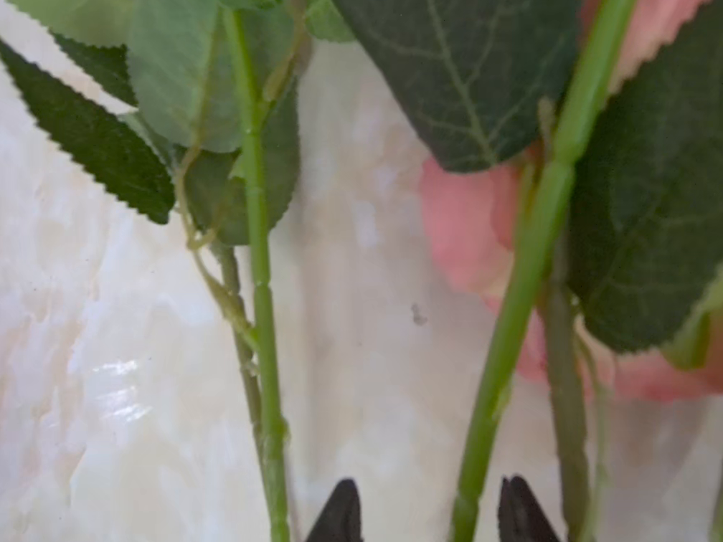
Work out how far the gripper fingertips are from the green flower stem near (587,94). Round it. I estimate 8 centimeters.
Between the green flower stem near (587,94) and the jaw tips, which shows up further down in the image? In the image, the jaw tips appear further down.
